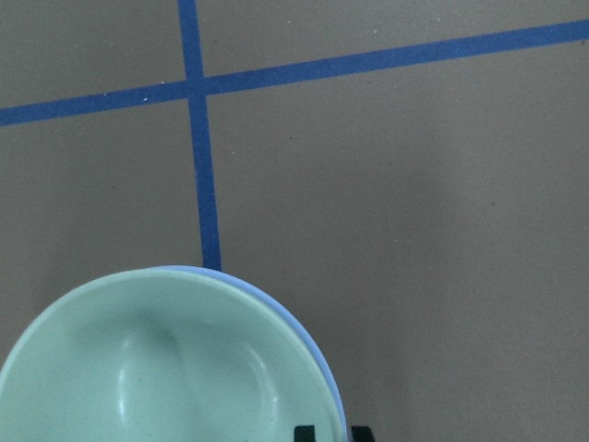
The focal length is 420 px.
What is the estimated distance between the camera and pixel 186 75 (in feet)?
0.793

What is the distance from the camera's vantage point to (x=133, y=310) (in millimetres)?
193

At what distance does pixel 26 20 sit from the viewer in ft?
0.828

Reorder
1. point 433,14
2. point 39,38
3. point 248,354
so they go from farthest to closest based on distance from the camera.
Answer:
point 39,38
point 433,14
point 248,354

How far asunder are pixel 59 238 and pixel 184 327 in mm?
104

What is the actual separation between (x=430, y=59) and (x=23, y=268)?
0.850 ft

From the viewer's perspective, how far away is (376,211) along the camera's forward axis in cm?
22.8

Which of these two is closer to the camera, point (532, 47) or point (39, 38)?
point (532, 47)

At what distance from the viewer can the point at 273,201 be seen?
9.22 inches

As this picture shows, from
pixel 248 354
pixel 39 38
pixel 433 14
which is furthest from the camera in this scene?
pixel 39 38

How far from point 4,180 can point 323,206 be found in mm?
189

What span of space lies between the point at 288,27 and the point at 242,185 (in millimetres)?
92

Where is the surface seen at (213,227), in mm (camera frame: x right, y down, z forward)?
(-46, 5, 237)

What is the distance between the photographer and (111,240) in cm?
24.3

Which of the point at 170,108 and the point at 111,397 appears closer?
the point at 111,397

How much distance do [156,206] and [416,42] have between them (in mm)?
169

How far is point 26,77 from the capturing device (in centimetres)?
25.2

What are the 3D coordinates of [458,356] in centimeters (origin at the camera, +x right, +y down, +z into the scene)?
(8.5, 7.1, 22.0)

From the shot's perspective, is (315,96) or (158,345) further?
(315,96)

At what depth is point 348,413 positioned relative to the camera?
22.5cm

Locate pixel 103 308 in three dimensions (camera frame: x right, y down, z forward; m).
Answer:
(-0.085, 0.040, 0.188)

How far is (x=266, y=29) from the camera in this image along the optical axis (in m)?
0.238

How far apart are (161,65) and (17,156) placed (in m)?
0.102
